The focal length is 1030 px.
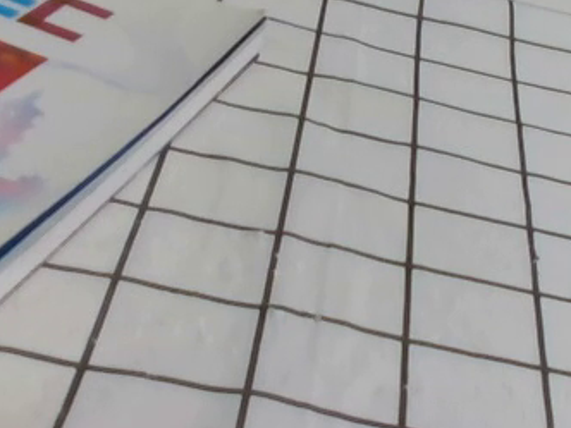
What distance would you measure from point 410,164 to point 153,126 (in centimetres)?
10.5

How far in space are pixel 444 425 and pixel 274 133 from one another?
159 mm

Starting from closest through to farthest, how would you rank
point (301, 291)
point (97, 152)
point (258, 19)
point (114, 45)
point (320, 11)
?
point (301, 291), point (97, 152), point (114, 45), point (258, 19), point (320, 11)

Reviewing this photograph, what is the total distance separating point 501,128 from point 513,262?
0.315ft

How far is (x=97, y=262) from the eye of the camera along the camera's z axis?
34.4cm

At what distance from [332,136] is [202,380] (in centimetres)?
15.4

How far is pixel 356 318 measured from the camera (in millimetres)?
344

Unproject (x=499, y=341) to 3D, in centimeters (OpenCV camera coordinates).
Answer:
(7.3, 4.3, 34.8)

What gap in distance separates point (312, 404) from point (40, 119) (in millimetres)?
151

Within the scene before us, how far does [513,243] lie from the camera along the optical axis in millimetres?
395

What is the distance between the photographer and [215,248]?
360 mm

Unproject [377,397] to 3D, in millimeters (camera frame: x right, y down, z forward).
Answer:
(28, 57, 316)

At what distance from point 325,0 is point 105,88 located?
160 millimetres

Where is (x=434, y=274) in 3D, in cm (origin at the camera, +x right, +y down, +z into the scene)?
(5.4, 2.2, 37.1)

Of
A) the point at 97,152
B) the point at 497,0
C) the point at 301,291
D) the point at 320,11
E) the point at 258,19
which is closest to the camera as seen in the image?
the point at 301,291

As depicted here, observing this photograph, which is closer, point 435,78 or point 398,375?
point 398,375

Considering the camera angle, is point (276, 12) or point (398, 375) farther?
point (276, 12)

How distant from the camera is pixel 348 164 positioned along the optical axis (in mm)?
417

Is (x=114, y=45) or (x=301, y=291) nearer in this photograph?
(x=301, y=291)

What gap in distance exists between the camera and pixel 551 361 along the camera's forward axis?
34.4 cm

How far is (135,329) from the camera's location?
322mm

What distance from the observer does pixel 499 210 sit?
41.1 cm

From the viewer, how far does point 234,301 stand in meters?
0.34
